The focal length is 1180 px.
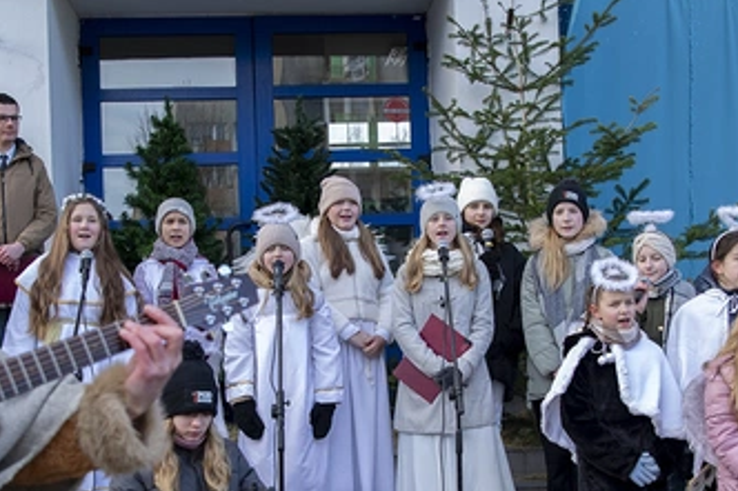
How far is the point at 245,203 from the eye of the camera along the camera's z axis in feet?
37.4

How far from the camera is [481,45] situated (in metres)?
9.59

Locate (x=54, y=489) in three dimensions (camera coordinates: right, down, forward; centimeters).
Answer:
(-75, 58, 276)

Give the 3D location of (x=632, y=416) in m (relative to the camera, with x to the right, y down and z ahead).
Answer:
(1.43, 0.93, 6.35)

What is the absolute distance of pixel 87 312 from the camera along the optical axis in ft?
23.3

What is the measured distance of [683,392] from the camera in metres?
6.57

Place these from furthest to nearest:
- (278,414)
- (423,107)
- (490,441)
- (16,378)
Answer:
(423,107), (490,441), (278,414), (16,378)

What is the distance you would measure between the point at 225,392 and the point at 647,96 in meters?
4.61

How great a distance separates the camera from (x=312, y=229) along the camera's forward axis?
8.27 metres

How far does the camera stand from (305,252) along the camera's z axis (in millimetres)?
7953

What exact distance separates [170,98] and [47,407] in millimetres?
8939

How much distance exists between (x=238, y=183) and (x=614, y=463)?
599 centimetres

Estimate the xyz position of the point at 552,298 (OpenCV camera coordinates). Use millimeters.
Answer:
(1177, 346, 7587)

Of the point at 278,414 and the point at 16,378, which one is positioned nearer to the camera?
the point at 16,378

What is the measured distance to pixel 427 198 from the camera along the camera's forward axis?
763 centimetres

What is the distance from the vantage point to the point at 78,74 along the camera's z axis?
36.1 feet

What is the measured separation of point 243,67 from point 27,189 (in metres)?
3.51

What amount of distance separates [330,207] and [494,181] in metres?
1.38

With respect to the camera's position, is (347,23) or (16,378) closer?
(16,378)

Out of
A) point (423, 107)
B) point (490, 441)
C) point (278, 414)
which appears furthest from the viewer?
point (423, 107)

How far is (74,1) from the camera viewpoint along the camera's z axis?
1073cm

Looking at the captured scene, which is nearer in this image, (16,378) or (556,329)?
(16,378)

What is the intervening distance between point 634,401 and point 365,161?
5.48 m
